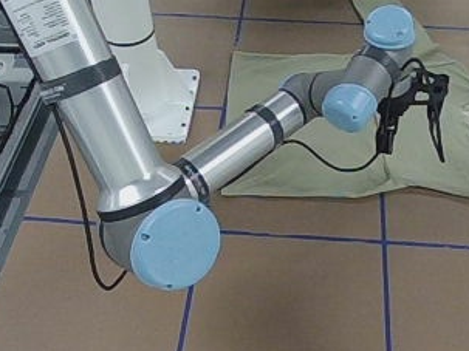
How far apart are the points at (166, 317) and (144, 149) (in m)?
0.524
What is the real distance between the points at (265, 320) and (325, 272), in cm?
16.9
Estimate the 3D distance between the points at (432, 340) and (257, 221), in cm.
45.0
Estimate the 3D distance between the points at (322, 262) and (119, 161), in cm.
62.7
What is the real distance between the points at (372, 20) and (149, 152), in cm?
42.1
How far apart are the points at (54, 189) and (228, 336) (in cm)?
55.3
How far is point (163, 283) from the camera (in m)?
0.698
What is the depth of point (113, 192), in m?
0.675
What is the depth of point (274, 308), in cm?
114.2
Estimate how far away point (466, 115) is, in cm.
146.3
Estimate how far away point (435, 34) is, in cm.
167.4
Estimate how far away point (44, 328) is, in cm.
111.8
